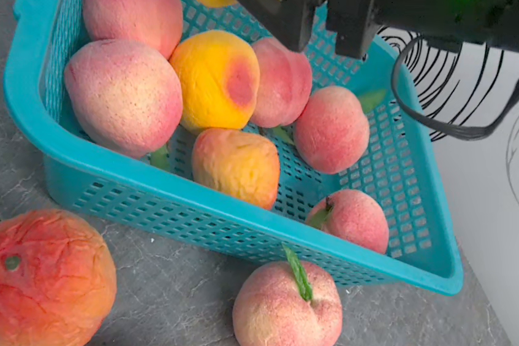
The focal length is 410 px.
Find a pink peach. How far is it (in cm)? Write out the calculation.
Pixel: (123, 86)
Opposite edges: (77, 119), (173, 71)
Apparent size = sqrt((173 - 77)^2 + (119 - 71)^2) = 107 px
Real size: about 6.8 cm
Distance = focal length * real size / apparent size = 410 * 6.8 / 107 = 26.1 cm
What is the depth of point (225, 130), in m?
0.317
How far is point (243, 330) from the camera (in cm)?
28.6
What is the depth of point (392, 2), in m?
0.200
